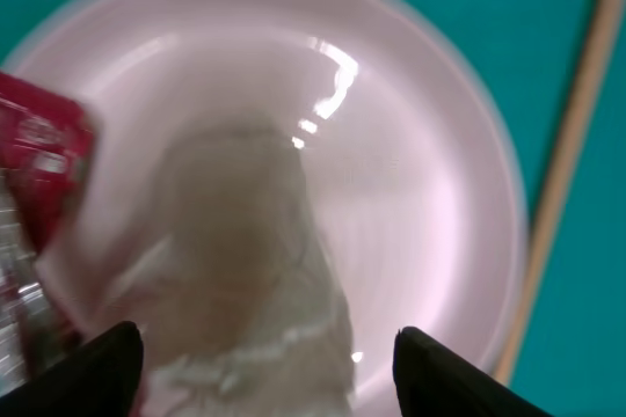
Is the larger plate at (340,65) on the gripper's line, within 3.1 centimeters? True or false? -> false
how much further forward from fingertips to the larger plate -> 6.9 centimeters
